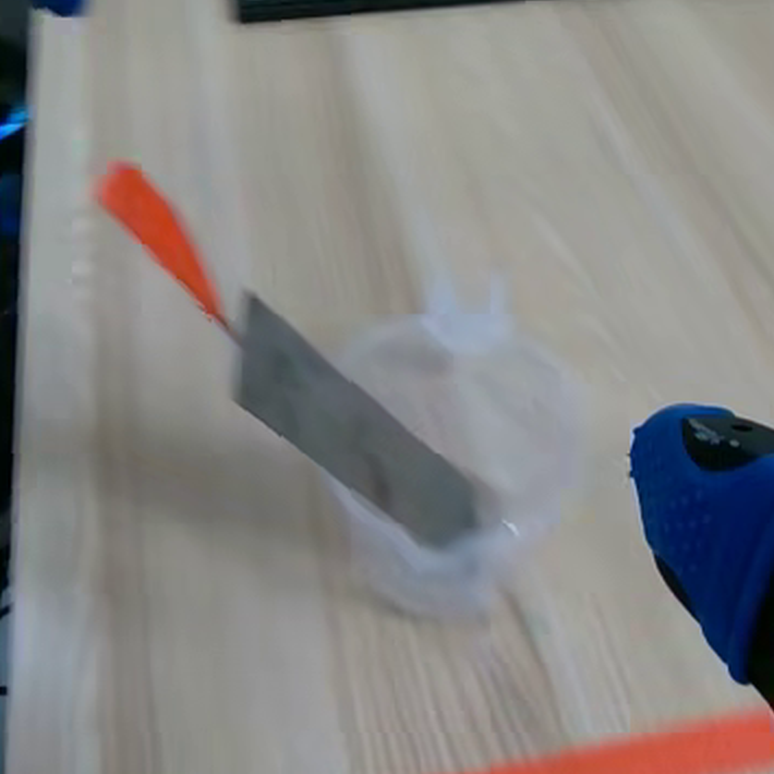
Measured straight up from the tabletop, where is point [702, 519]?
23.5 cm
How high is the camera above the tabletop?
32.4 cm
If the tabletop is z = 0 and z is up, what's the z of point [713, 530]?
23.5 cm
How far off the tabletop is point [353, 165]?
0.0 cm
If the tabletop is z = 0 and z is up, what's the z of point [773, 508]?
24.6 cm
